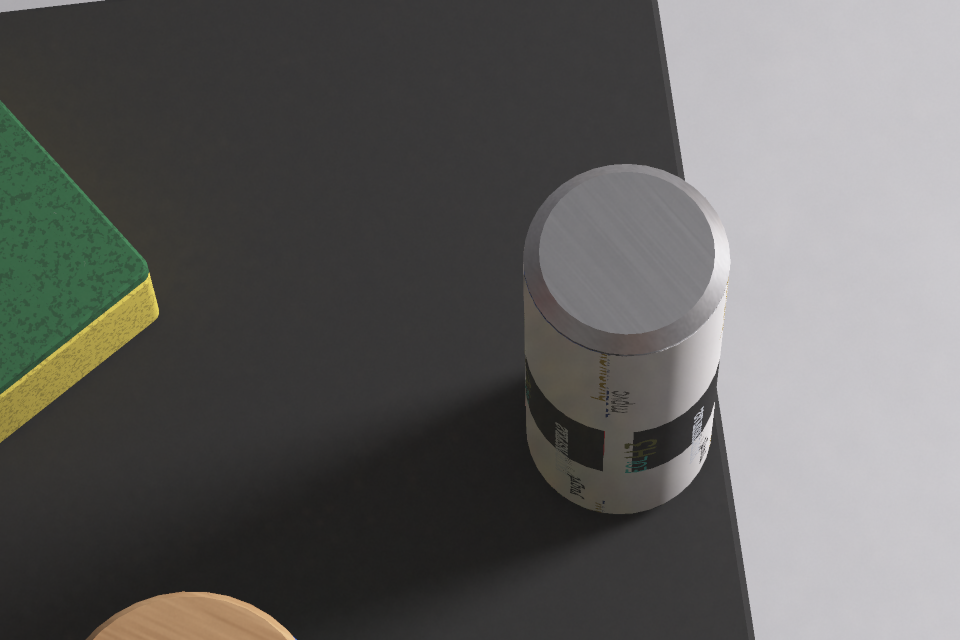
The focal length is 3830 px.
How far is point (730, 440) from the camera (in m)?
1.92
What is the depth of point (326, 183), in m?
1.13
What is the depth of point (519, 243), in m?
1.12
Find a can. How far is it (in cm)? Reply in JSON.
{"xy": [623, 336], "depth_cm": 97.1}
